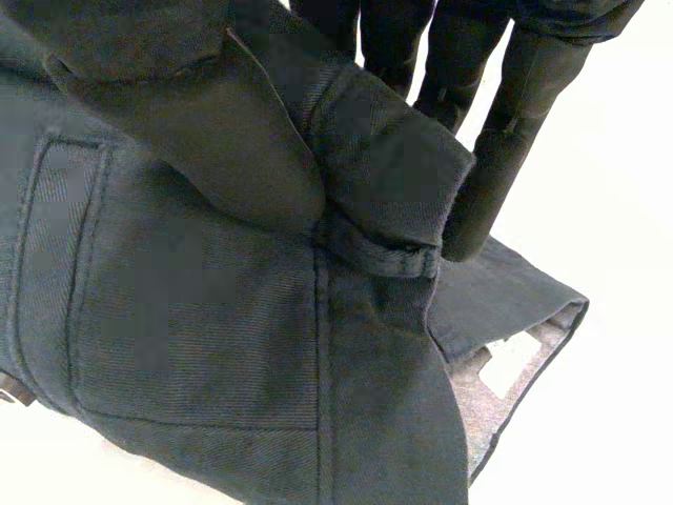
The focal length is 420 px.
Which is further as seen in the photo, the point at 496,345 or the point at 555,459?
the point at 496,345

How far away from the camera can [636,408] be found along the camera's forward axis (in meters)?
0.268

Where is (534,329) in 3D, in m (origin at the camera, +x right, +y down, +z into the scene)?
(0.139, 0.056, 0.284)

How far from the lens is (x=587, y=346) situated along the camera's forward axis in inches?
11.78

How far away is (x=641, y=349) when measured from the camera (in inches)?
12.85

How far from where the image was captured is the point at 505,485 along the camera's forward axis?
183mm

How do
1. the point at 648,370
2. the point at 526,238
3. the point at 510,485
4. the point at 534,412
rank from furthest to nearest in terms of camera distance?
the point at 526,238 → the point at 648,370 → the point at 534,412 → the point at 510,485

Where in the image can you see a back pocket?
(180, 337)

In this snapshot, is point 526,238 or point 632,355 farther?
point 526,238

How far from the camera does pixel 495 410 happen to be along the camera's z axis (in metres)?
0.215

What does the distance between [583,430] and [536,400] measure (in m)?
0.030

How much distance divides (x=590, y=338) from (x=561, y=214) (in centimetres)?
14.9

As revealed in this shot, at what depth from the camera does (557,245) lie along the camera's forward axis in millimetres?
400

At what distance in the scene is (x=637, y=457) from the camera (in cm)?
23.3

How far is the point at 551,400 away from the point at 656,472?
0.066 meters

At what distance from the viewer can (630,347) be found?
322 mm

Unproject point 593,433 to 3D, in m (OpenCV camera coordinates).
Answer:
(0.148, 0.105, 0.232)

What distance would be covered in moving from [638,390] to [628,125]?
1.027 feet
